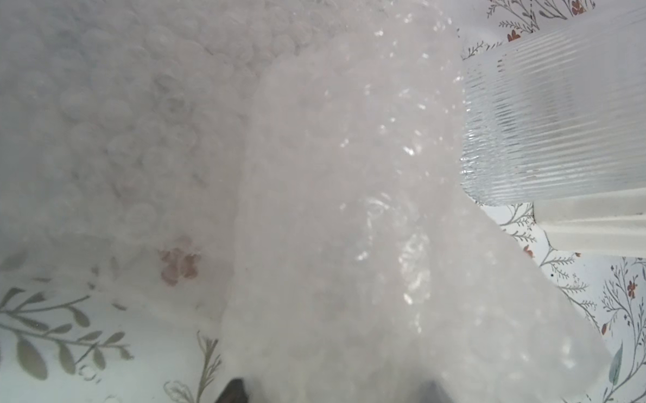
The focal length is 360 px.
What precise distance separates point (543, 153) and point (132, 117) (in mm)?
179

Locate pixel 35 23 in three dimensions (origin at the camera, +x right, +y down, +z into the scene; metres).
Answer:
(-0.091, -0.053, 0.120)

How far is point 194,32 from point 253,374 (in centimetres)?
11.4

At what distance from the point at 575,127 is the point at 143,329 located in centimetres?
18.9

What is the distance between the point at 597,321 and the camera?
24.5 cm

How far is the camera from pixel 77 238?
12.2cm

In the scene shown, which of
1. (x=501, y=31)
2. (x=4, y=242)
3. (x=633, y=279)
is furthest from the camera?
(x=633, y=279)

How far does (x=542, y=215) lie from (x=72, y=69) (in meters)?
0.240

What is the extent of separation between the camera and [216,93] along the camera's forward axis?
141 mm

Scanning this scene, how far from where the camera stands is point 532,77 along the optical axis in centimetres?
16.4

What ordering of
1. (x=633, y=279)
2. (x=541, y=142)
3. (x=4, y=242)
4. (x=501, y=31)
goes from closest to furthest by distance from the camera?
(x=4, y=242) < (x=541, y=142) < (x=501, y=31) < (x=633, y=279)

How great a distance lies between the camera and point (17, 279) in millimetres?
116

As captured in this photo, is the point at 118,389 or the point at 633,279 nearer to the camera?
the point at 118,389

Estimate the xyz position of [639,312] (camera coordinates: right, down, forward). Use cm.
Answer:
(24.5, 8.0, 26.8)

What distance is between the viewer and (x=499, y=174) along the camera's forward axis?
0.195 metres

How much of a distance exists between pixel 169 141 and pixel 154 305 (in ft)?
0.176

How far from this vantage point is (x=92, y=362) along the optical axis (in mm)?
123

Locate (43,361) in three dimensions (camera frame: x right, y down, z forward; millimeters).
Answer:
(-85, 46, 118)

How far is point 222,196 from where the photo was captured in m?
0.140

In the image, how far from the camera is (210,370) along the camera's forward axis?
13.6cm

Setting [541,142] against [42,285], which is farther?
[541,142]

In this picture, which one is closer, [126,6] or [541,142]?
[126,6]

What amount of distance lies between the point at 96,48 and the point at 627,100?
0.646ft
